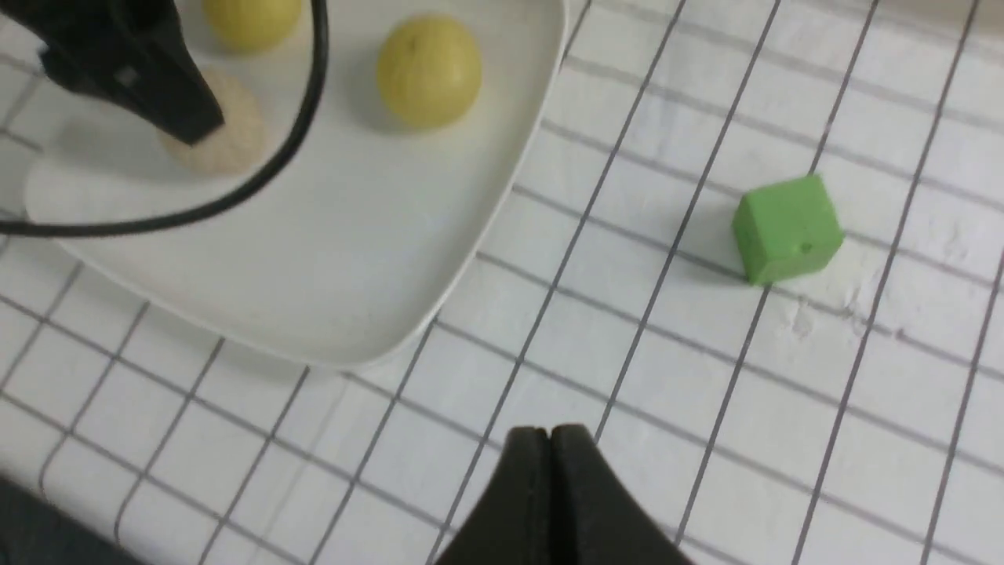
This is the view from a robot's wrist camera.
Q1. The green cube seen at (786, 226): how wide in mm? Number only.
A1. 45

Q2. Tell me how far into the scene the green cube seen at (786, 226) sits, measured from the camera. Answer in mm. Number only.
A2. 322

